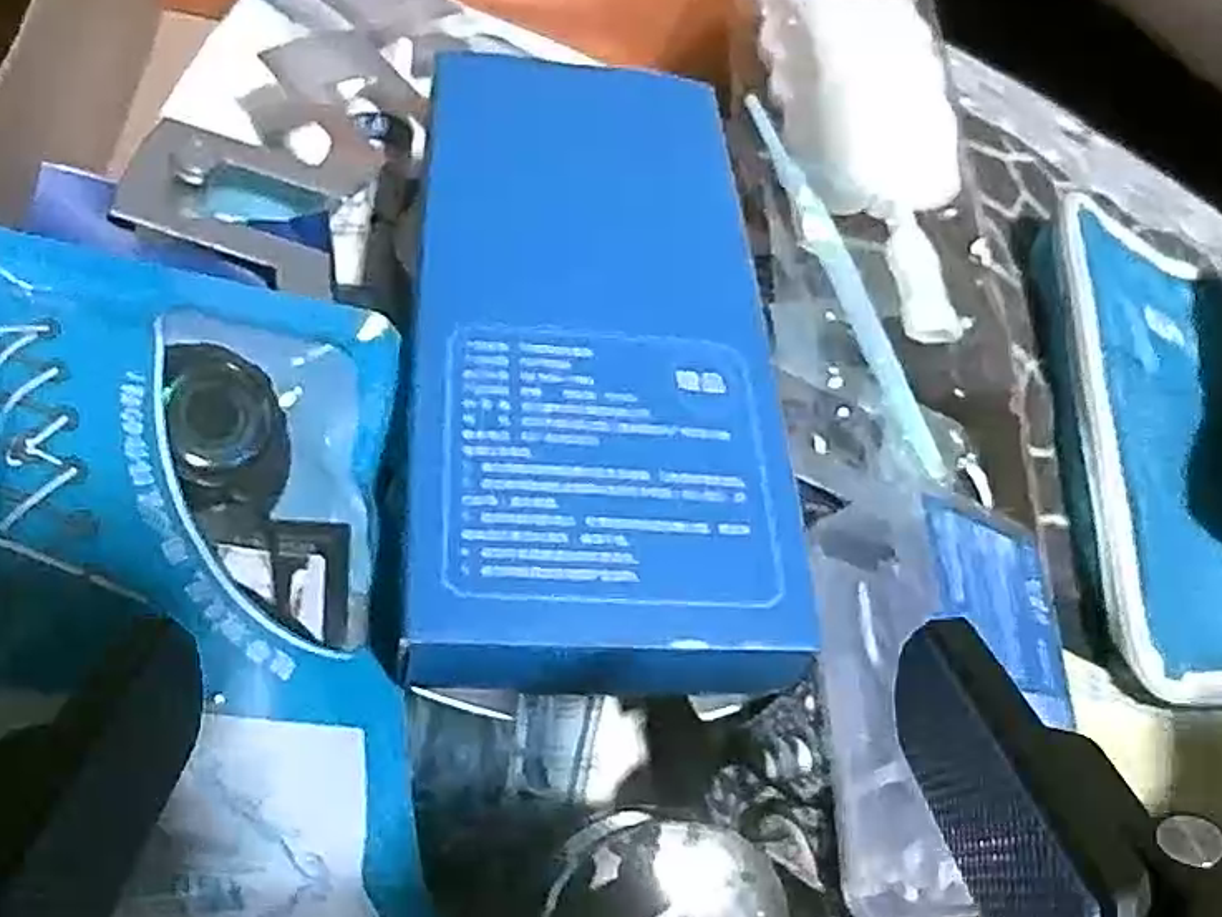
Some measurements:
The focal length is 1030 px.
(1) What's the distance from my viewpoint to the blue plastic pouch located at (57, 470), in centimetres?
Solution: 15.2
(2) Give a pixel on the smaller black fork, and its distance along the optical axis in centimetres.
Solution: No smaller black fork visible
